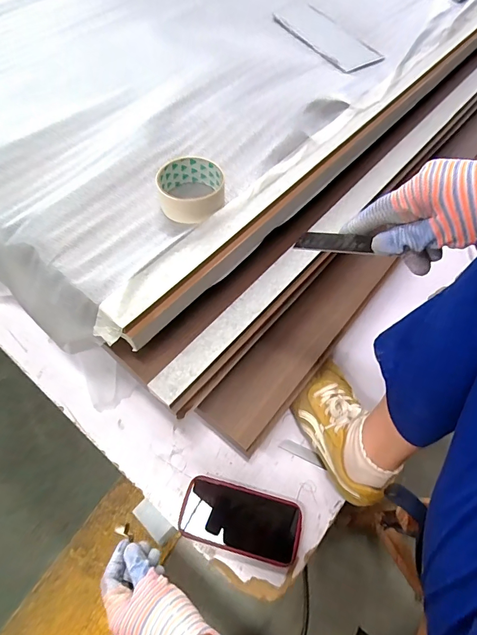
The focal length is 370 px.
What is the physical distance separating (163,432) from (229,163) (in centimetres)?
42.9

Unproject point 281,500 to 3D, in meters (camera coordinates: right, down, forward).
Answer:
(0.065, 0.276, 0.559)

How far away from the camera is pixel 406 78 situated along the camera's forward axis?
0.684 metres

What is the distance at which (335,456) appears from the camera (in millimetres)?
541

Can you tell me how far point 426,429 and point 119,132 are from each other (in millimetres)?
592

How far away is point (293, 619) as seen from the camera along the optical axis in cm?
64.4

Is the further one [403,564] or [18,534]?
[18,534]

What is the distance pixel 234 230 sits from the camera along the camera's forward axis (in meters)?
0.490

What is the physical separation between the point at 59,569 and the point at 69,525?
69 millimetres

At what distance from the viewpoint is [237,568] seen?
1.699 ft

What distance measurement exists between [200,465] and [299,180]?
1.507ft

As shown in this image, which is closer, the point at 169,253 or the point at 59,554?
the point at 169,253

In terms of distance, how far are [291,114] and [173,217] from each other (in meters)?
0.264

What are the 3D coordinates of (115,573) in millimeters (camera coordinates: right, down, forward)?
(-137, 285, 413)

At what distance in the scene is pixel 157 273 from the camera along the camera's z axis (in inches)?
17.58

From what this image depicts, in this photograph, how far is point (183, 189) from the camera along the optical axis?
53.2cm

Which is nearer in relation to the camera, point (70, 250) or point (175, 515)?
point (70, 250)

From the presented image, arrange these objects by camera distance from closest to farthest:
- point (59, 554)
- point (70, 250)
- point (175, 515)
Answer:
point (70, 250) < point (175, 515) < point (59, 554)

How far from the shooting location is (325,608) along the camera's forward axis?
660 millimetres

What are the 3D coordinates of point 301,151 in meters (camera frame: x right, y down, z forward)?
(0.095, -0.252, 0.563)

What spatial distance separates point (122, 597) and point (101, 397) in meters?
0.301

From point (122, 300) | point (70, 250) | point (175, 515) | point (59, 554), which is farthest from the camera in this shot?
point (59, 554)

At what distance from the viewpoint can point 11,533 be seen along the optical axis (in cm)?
68.1
